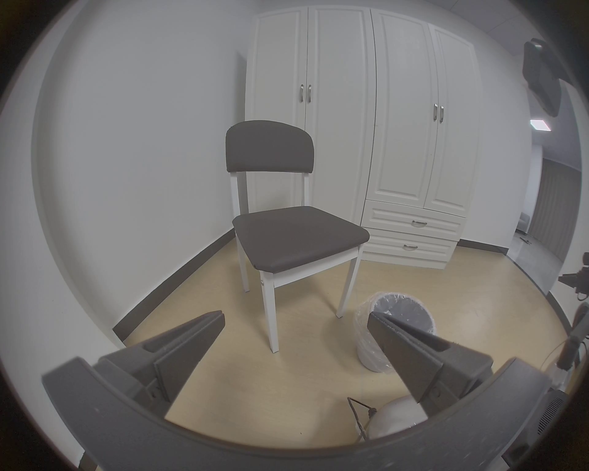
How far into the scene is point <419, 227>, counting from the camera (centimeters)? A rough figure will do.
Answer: 89 cm
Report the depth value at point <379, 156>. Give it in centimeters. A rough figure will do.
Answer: 79 cm
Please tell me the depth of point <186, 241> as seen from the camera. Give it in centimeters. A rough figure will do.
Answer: 84 cm
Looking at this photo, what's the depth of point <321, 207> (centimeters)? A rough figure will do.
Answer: 102 cm
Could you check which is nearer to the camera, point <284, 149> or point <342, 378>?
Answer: point <342, 378>
